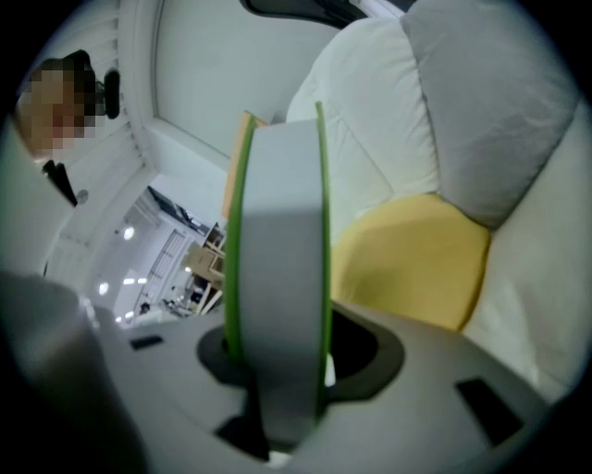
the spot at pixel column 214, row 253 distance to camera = 2.50 m
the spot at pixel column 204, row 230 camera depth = 2.62 m
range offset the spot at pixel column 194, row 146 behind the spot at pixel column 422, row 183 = 1.18 m
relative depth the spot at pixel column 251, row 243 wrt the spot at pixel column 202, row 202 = -2.38 m
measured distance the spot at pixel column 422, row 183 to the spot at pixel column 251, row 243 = 0.33 m
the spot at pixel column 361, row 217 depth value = 0.38 m
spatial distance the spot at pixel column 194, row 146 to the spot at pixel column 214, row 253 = 1.92 m
